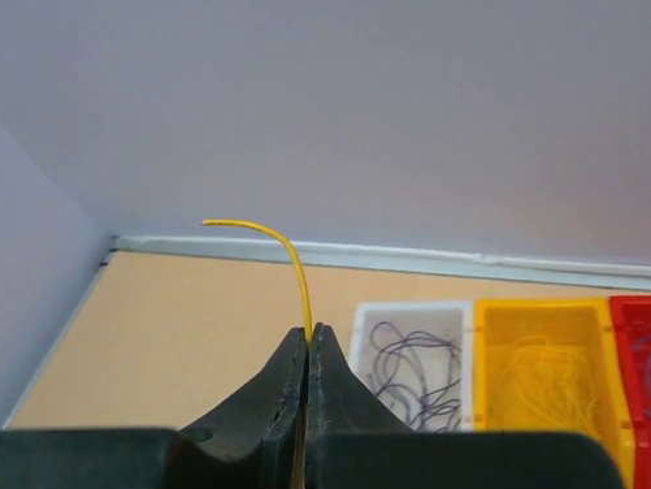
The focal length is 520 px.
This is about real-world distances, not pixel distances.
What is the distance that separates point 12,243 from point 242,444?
806mm

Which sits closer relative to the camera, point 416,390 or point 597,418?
point 597,418

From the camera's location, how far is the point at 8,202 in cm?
73.6

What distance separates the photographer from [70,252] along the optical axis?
2.733 feet

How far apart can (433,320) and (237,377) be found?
0.826ft

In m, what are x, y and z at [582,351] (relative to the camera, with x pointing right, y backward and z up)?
(0.260, -0.509, -0.108)

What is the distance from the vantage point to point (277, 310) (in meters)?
0.667

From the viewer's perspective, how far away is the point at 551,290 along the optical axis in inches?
22.67

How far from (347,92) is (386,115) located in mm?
43

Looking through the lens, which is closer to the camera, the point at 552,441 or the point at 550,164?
the point at 552,441

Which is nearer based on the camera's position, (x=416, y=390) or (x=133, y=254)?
(x=416, y=390)

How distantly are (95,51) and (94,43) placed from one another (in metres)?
0.011

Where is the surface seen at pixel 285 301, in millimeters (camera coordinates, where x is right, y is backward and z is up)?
(-53, -673, -75)

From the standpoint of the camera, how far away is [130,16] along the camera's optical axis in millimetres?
506

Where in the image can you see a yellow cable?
(283, 241)

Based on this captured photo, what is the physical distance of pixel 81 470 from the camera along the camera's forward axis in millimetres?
32

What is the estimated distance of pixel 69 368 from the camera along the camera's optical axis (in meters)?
0.707

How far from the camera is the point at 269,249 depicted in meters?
0.747
